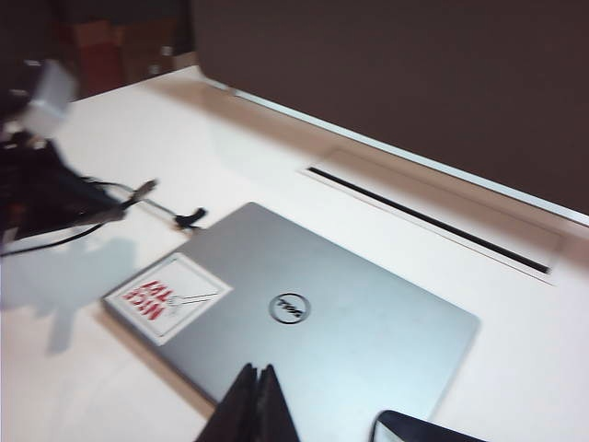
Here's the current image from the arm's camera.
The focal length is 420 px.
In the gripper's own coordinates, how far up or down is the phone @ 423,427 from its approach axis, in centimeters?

22.9 cm down

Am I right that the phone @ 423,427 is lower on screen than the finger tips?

yes

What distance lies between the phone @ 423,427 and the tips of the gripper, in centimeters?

approximately 28.5 cm

